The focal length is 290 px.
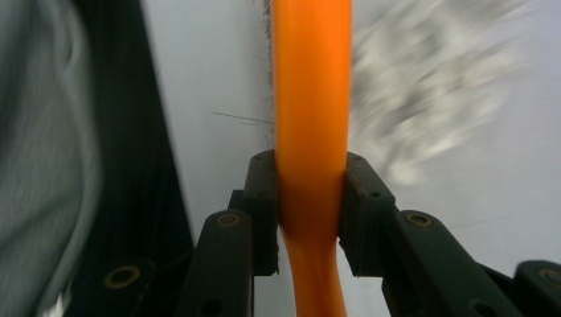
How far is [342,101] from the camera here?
3.38 inches

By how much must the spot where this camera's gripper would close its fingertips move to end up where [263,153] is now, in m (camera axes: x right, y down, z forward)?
(-0.015, -0.008, 0.006)

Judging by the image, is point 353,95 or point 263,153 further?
point 353,95

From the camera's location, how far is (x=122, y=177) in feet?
0.87

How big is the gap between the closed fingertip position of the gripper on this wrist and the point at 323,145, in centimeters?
2.8

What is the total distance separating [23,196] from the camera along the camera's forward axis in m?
0.24

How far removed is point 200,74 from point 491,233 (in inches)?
8.52

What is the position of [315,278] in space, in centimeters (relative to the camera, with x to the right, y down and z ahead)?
(1.2, 4.0, 9.6)

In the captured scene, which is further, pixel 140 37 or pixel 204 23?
pixel 140 37

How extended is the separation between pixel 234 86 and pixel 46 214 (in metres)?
0.21

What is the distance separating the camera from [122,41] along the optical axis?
25.6 cm

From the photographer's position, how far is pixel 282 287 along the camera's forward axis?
0.19 metres

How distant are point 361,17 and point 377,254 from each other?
0.539ft

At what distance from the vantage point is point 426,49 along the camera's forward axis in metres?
0.18

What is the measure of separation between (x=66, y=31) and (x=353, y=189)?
0.30 meters

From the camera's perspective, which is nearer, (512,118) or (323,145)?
(323,145)

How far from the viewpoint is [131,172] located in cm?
26.3

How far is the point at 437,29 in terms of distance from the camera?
181 mm

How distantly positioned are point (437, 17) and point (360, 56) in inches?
2.07

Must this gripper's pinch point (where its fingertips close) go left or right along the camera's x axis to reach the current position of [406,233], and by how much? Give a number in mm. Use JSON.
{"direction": "right", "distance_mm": 21}

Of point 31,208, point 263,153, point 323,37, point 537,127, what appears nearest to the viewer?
point 323,37

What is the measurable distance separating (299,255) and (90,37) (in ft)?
0.94

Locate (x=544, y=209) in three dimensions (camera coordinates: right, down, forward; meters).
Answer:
(0.157, 0.030, 0.170)

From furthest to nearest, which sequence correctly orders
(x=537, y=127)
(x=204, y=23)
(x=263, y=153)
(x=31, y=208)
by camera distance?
(x=31, y=208)
(x=204, y=23)
(x=537, y=127)
(x=263, y=153)

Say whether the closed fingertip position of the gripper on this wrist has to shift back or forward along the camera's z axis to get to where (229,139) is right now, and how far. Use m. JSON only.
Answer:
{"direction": "forward", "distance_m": 0.089}

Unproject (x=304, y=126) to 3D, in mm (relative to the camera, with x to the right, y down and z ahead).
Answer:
(7, -10, 86)

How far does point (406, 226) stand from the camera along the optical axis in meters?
0.07
